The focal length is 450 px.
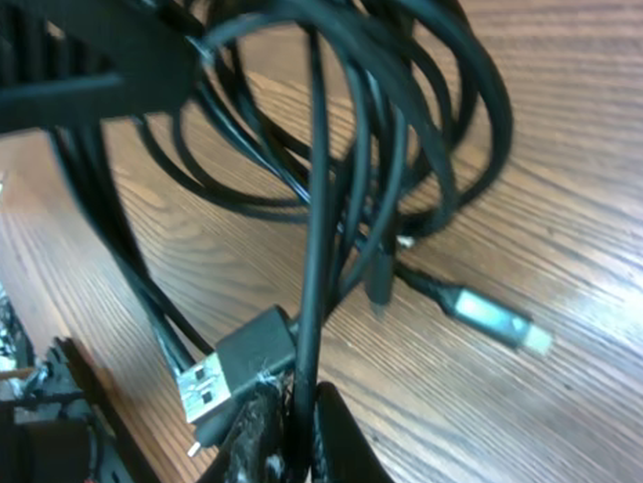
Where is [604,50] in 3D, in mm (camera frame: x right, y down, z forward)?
(169, -114, 269)

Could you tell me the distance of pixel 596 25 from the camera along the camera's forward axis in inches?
10.81

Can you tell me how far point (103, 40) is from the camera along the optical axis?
81mm

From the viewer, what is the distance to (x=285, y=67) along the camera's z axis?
0.42m

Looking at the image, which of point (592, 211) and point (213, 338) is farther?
point (213, 338)

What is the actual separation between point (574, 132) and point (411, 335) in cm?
15.9

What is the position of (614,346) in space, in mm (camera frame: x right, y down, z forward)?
(152, 55, 236)

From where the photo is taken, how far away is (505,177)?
0.29 metres

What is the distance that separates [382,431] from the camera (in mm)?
294

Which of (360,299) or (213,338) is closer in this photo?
(360,299)

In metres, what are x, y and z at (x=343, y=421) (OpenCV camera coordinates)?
(0.004, 0.030, 0.075)

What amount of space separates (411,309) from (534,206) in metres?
0.10

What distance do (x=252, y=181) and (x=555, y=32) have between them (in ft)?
0.85

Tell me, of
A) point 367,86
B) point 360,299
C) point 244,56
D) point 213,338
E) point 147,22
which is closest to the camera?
point 147,22

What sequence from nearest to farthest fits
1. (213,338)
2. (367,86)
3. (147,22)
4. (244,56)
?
(147,22)
(367,86)
(213,338)
(244,56)

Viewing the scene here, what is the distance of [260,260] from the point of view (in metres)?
0.39

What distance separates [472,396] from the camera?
26.9 cm

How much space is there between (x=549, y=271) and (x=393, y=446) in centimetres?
14.5

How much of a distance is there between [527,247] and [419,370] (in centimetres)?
10.1

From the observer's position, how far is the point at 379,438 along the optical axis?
0.29 meters

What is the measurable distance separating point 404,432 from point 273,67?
1.111 ft

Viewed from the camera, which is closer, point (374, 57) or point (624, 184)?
point (374, 57)

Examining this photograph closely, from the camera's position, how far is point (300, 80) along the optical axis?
0.41 metres
